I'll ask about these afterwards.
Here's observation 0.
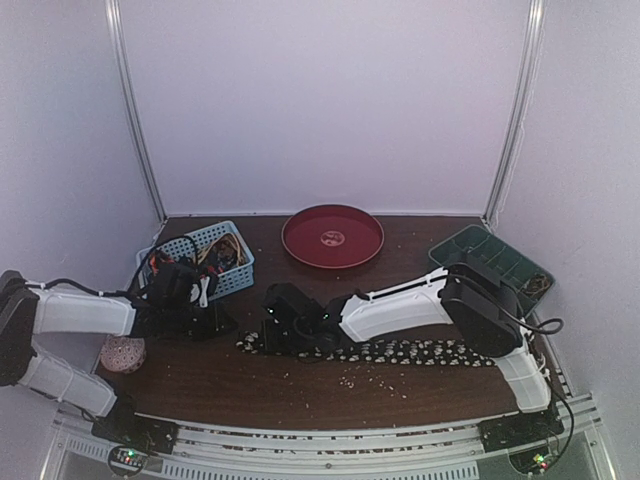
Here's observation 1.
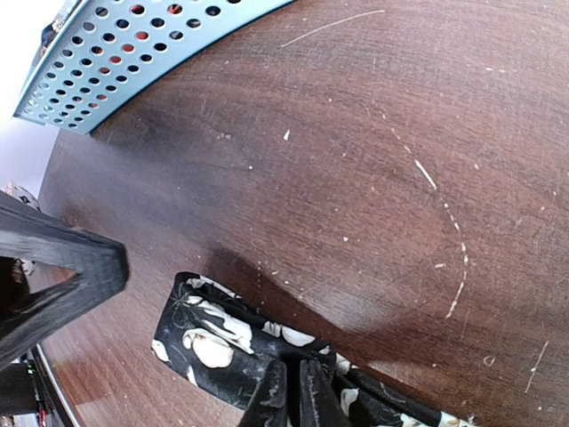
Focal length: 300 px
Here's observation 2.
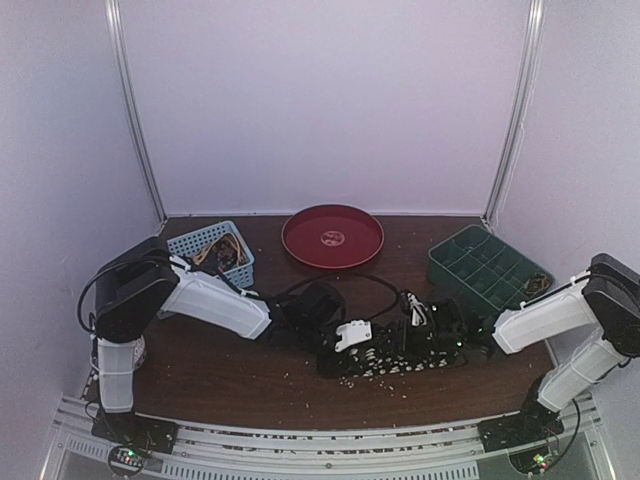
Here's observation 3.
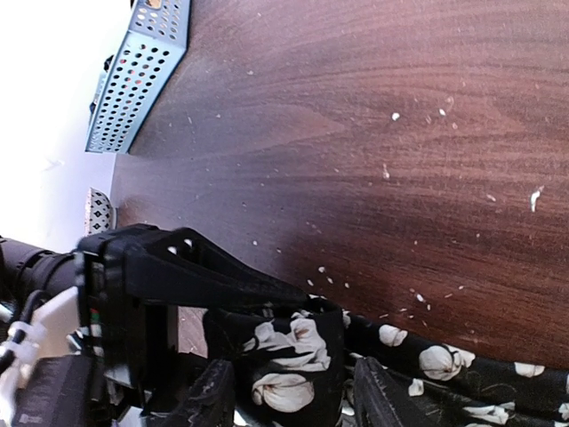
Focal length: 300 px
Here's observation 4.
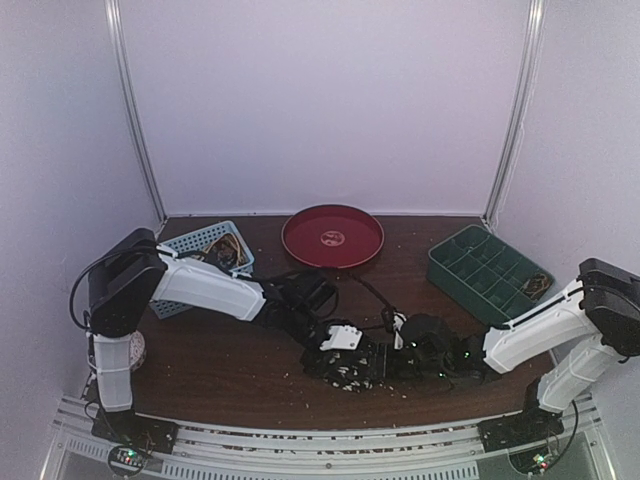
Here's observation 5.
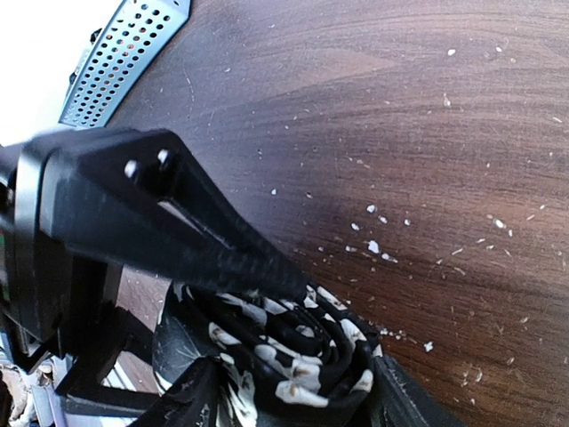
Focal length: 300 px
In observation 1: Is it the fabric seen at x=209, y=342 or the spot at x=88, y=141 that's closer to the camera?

fabric seen at x=209, y=342

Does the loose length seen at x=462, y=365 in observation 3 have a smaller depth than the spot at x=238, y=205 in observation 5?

Yes.

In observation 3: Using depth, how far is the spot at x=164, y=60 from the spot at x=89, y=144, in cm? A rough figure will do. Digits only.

22

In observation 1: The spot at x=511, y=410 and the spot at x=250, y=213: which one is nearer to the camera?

spot at x=511, y=410

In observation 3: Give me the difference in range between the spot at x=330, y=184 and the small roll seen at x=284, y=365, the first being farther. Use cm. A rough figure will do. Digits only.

5

